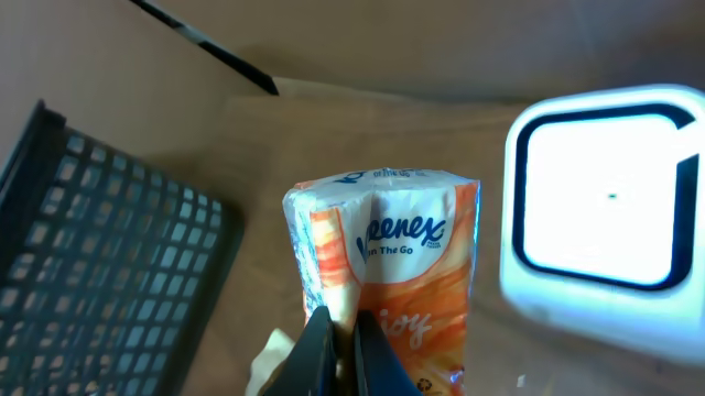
closest to cam between point (357,83) and point (565,197)? point (565,197)
Where along the depth axis is point (359,252), counting from the camera, in cm? Leave out the unit. 8
Distance of the lit scanner at pixel (600,209) from the lens, in cm? Leave out the unit. 17
Pick the farther one: point (375,296) or point (163,95). point (163,95)
What's the range from the camera to point (275,327), in cm? Leave out the unit. 42
I'm wondering how far point (163,95) is from point (357,83). Measure in cm. Leave out the unit. 53
Find the distance between point (19,284) and the camera. Measure in cm. Leave out the unit. 37
